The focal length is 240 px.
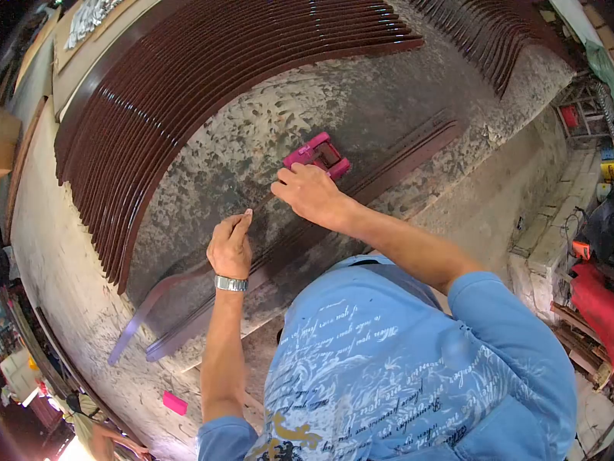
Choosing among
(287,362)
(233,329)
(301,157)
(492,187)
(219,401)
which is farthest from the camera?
(492,187)

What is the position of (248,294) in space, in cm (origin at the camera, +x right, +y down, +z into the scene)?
(-14.5, 15.5, 55.1)

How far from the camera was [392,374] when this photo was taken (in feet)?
0.582

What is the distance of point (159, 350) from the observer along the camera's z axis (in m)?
0.588

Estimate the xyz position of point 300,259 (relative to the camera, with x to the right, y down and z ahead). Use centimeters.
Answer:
(-1.5, 6.6, 53.5)

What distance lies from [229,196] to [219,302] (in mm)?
252

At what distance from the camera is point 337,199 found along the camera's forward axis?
1.228 ft

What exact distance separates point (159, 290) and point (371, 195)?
624 millimetres

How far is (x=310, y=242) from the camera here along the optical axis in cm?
53.1

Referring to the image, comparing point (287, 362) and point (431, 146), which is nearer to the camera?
point (287, 362)

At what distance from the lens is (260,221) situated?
53.3cm

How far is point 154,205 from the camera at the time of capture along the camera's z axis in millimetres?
529

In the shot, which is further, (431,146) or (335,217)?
(431,146)

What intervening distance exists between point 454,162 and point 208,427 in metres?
0.740

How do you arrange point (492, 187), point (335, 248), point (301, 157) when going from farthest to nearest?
1. point (492, 187)
2. point (335, 248)
3. point (301, 157)

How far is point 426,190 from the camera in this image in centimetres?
51.1

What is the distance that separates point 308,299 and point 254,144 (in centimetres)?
36.1

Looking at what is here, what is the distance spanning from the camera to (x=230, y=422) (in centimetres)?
24.6

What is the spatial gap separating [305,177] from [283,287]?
0.925 ft

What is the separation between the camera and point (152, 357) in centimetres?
59.0

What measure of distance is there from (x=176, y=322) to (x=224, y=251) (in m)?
0.378

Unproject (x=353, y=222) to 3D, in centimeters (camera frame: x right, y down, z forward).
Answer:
(7.2, -1.3, 35.8)

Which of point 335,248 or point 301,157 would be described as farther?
point 335,248
